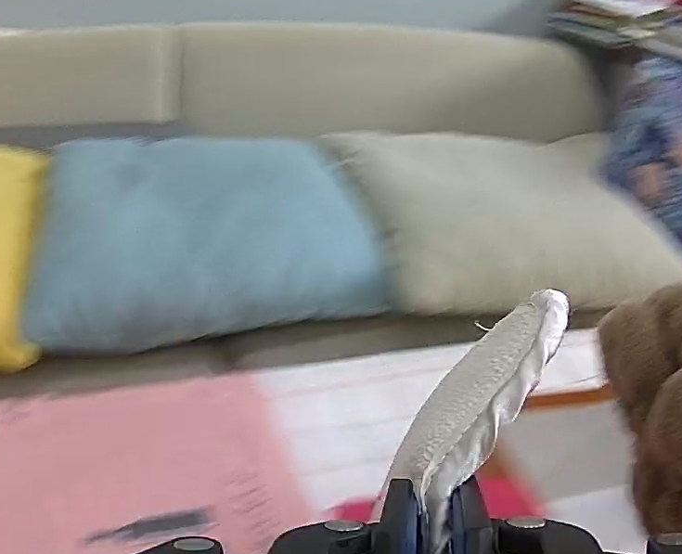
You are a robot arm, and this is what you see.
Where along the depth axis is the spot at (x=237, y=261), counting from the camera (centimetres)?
72.2 centimetres

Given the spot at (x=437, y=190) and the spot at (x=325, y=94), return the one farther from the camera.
the spot at (x=325, y=94)

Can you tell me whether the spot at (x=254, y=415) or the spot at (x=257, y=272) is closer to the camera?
the spot at (x=254, y=415)

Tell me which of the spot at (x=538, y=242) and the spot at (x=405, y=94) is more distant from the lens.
the spot at (x=405, y=94)

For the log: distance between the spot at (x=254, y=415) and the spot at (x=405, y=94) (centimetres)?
95.7 centimetres

